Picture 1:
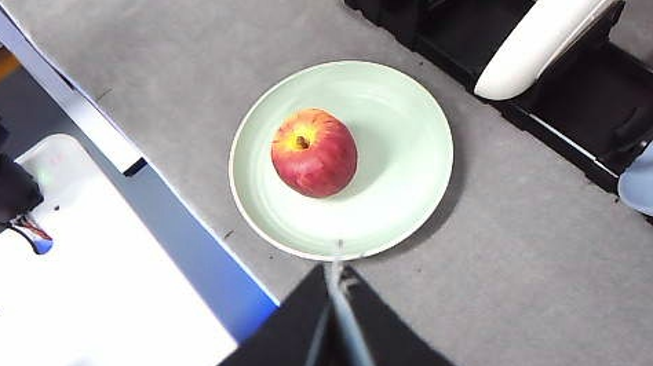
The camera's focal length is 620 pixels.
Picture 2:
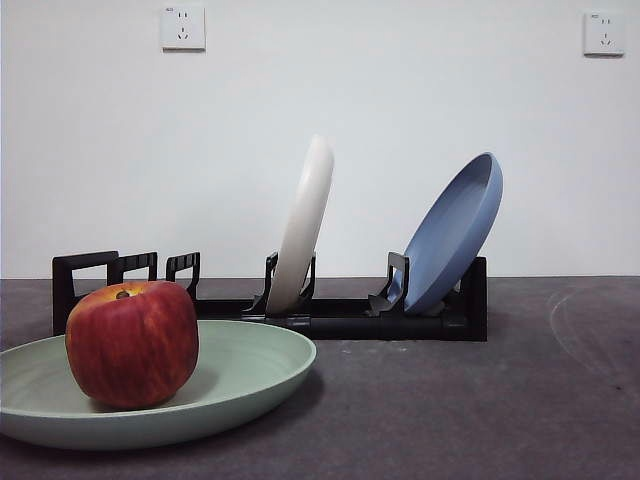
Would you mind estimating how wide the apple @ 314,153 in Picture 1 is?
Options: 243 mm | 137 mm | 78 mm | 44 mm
78 mm
